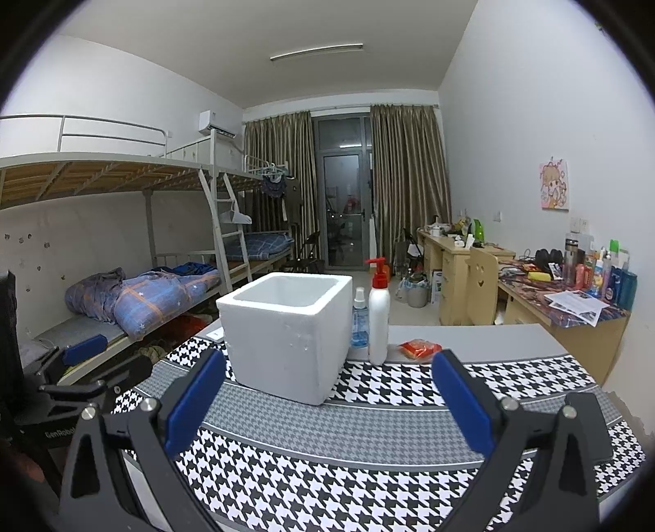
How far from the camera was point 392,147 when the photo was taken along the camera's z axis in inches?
132.37

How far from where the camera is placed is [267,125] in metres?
3.619

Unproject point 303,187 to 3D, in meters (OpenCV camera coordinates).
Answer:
(-0.394, -1.449, 3.773)

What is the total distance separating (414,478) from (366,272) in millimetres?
3808

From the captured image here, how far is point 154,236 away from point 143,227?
19.7 cm

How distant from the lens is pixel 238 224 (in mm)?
2133

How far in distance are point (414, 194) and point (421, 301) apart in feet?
5.964

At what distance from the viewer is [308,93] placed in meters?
3.294

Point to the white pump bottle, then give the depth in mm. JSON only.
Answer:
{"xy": [378, 319], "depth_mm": 423}

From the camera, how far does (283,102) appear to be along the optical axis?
3488 millimetres

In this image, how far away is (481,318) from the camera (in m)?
1.106

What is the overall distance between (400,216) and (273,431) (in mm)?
3688

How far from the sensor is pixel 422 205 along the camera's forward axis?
3506mm

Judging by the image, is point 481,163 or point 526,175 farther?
point 481,163

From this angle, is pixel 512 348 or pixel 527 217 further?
pixel 527 217

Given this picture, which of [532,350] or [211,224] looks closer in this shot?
[532,350]

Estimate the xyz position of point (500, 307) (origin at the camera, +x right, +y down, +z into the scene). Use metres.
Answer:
(0.808, 0.134, 0.974)

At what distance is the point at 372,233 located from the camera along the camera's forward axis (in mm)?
3911

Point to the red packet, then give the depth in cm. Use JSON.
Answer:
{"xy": [420, 348], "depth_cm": 45.0}
